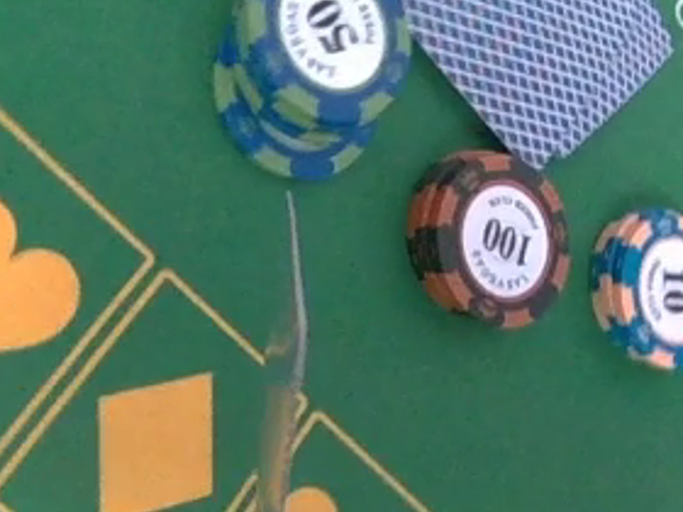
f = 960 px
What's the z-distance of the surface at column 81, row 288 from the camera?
7.0 in
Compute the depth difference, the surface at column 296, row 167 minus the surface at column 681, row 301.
-2.0 in
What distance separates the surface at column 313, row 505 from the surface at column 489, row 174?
3.3 in
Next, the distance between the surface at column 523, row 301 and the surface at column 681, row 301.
2.1 in
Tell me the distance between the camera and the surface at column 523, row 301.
8.9 in
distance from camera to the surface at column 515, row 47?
9.4 in
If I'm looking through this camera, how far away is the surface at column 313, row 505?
7.9 in
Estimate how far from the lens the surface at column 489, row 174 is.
8.8 in
